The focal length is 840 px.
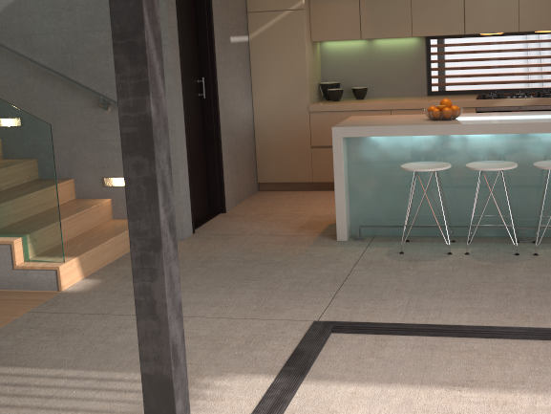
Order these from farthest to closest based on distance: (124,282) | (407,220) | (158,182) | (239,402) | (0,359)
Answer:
(407,220) > (124,282) > (0,359) > (239,402) > (158,182)

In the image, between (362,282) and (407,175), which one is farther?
(407,175)

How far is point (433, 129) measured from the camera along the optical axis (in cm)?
626

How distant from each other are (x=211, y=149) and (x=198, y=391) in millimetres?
4057

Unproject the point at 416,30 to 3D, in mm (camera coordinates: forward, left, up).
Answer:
(8344, -1420, 1775)

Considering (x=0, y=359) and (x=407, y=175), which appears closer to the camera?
(x=0, y=359)

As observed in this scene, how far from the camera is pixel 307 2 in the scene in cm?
849

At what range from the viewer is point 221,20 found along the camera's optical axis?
7825 millimetres

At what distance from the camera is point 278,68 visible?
8587mm

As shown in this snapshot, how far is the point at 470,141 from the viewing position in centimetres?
636

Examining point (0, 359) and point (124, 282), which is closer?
point (0, 359)

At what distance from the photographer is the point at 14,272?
5839mm

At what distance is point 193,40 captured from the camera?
297 inches

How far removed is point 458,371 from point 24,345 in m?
2.38

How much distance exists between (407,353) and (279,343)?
0.69 metres

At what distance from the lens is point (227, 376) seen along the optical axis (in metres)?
4.16

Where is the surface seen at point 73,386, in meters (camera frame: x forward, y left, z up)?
(4.17, 0.97, -0.86)

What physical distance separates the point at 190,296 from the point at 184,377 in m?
2.40

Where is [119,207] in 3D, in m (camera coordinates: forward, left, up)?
(7.11, 1.29, 0.00)

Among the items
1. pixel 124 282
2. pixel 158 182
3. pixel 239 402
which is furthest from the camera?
pixel 124 282

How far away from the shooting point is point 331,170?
866 cm

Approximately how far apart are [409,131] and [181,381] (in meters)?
3.72

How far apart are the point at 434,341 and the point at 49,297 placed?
2598 mm
